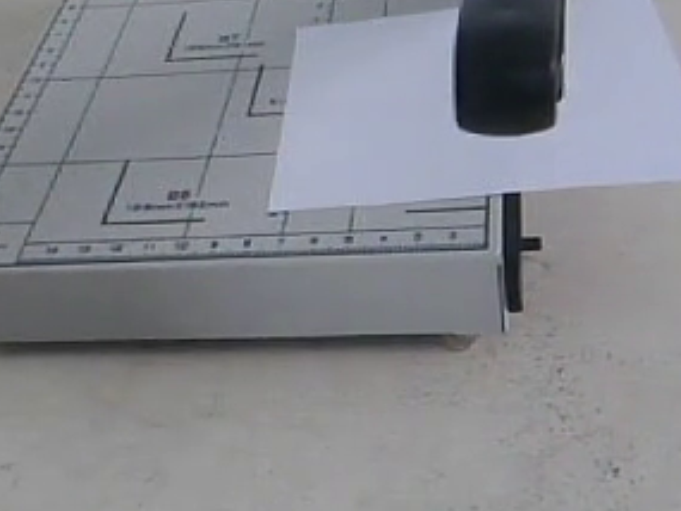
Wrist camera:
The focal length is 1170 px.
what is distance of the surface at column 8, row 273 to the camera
13.9 inches
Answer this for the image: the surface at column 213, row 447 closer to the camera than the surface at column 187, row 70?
Yes
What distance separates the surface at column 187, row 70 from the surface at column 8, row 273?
4.3 inches
